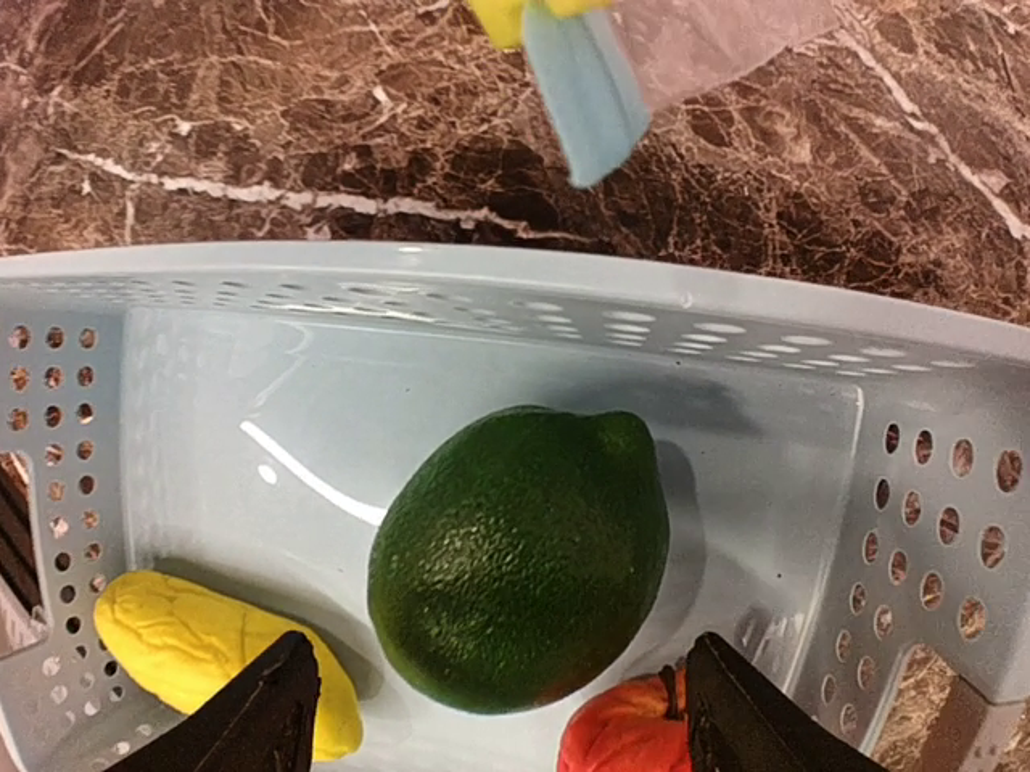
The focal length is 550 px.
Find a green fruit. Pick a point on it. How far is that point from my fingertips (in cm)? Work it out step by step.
Where the fingertips would meet: at (502, 667), depth ≈ 9.4 cm
Green fruit: at (520, 550), depth ≈ 10.4 cm
Forward = object depth - fingertip depth = 10.4 - 9.4 = 1.0 cm
Right of the fingertips ≈ 0.4 cm
Down from the fingertips ≈ -2.0 cm
Straight-line distance = √(forward² + right² + down²) = √(1.0² + 0.4² + (-2.0)²) = 2.3 cm
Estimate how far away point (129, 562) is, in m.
0.20
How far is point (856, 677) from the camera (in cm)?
10.8
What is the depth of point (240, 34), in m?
0.18
